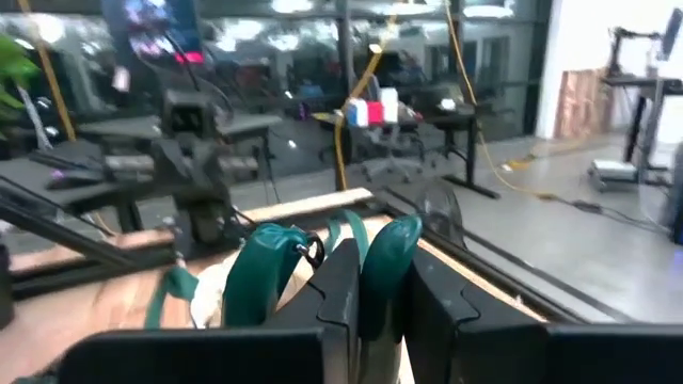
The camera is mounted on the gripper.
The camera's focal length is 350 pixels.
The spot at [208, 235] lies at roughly 61.7cm from the camera.
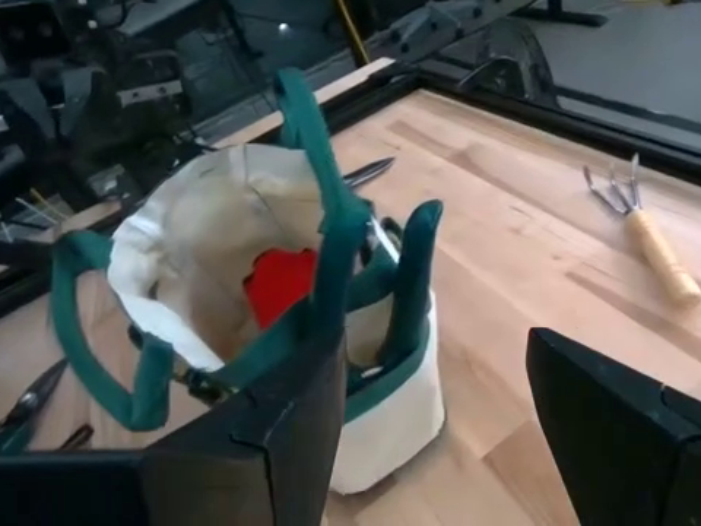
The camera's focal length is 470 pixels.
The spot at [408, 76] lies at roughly 65.9cm from the camera.
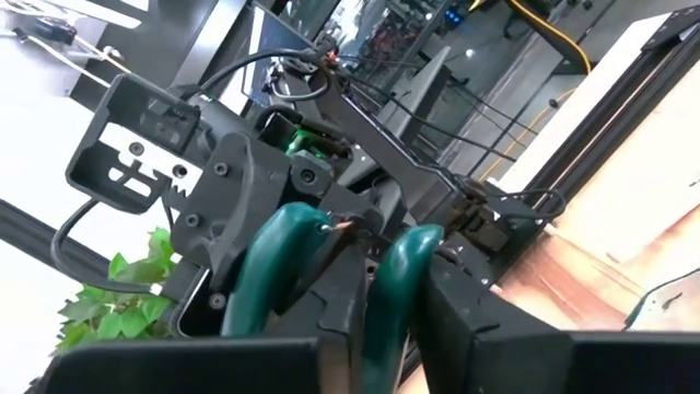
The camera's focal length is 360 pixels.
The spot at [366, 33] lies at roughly 322.9cm from the camera.
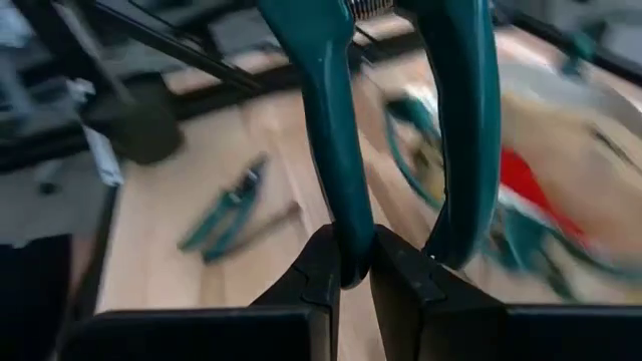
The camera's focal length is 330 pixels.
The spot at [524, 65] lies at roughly 26.2cm from the camera.
